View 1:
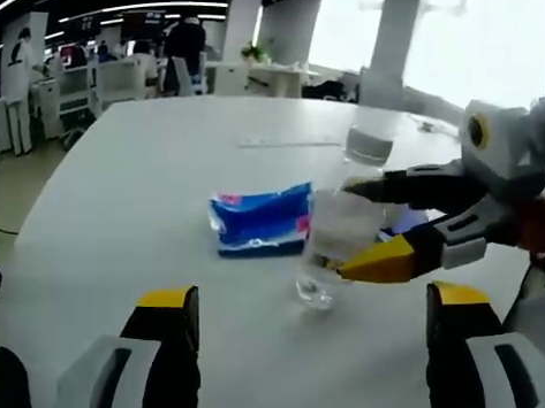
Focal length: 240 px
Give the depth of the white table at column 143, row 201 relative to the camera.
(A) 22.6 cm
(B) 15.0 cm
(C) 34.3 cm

C

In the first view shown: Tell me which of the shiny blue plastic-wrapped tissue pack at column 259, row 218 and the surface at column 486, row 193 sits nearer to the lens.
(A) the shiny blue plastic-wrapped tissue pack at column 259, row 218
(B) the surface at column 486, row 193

B

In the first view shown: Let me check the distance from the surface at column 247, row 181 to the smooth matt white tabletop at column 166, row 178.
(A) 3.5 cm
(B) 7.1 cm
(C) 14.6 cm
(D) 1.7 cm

C

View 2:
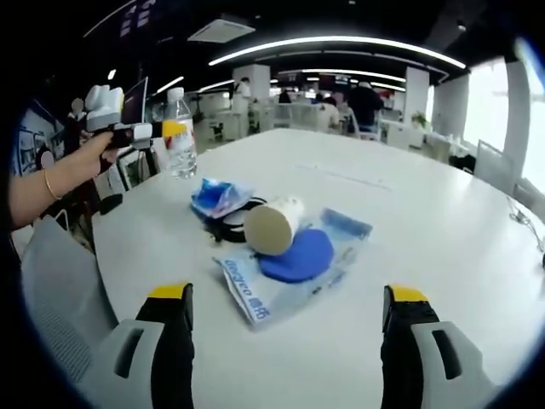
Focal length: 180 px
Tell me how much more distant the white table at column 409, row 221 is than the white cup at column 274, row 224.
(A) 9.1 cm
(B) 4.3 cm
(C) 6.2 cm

A

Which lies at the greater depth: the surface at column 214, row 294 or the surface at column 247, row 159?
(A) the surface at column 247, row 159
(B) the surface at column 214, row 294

A

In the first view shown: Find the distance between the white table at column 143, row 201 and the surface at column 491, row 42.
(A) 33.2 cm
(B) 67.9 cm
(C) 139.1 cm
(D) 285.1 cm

D

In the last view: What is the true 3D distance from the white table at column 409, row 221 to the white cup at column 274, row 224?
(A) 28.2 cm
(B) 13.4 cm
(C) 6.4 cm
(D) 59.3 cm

A

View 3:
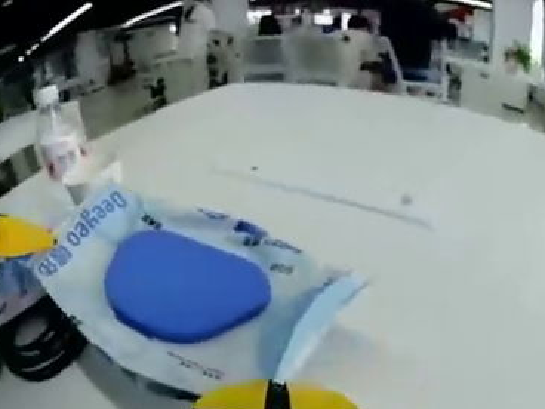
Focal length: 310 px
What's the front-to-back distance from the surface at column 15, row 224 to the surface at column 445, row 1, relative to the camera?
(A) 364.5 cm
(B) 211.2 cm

A

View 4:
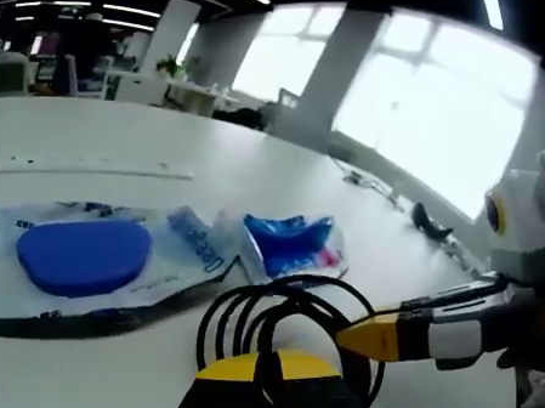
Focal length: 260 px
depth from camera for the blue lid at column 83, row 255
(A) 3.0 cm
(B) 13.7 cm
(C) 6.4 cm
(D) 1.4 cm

B

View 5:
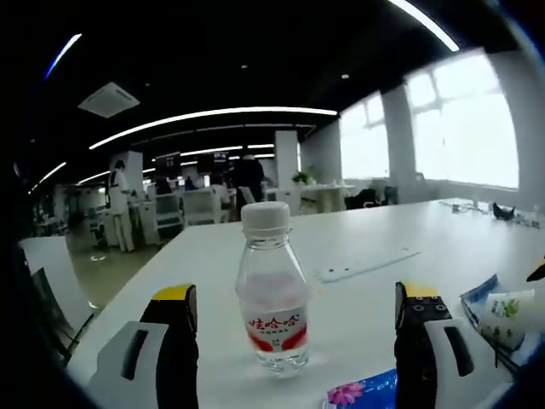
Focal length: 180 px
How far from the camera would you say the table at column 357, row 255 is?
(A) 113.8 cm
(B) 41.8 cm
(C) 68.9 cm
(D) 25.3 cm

B

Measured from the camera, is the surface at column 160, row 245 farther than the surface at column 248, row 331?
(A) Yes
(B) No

A

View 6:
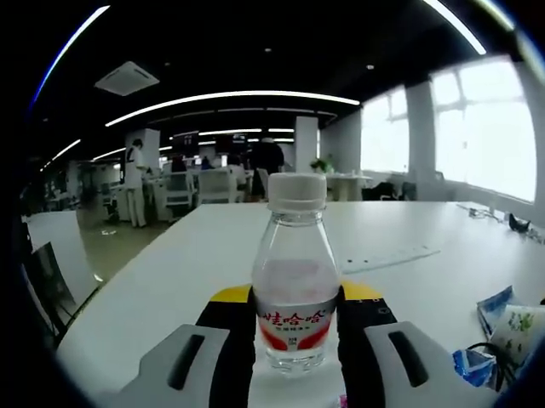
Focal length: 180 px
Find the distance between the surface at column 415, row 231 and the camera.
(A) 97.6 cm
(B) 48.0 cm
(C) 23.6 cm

B

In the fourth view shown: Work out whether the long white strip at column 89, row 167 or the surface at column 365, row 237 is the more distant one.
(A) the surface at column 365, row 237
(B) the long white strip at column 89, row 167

A

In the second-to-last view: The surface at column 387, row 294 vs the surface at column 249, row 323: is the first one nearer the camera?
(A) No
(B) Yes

A

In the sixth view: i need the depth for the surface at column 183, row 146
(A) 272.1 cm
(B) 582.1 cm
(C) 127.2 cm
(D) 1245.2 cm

A

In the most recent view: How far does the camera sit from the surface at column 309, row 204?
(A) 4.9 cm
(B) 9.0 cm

B

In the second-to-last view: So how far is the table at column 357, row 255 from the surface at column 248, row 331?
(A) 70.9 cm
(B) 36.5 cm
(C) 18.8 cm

B

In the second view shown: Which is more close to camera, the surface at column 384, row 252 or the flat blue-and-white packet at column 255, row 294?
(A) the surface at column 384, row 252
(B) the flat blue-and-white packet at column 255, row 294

B

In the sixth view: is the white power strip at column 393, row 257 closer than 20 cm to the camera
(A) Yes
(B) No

B

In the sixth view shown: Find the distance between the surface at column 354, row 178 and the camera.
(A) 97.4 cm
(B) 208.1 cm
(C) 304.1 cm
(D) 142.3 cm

C

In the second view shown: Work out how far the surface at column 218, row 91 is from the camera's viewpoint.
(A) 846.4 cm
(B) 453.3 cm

B

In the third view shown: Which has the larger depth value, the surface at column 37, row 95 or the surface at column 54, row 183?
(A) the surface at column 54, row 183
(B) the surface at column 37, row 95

A

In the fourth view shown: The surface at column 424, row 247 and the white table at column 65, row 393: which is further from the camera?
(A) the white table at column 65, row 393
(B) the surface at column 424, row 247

B

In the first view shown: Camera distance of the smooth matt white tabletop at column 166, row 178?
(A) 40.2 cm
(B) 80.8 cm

A

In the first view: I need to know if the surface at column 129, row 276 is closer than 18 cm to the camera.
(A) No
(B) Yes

A

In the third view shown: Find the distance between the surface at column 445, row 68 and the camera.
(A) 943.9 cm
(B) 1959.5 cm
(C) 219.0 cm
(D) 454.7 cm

C

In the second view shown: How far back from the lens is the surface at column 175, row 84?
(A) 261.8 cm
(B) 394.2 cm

B

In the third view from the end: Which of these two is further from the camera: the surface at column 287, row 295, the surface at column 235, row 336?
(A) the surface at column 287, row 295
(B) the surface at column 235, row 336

A

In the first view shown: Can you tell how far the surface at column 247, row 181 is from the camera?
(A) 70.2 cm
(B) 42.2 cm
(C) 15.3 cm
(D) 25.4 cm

B

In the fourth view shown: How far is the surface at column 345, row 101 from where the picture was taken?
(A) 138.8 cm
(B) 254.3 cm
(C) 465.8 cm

B

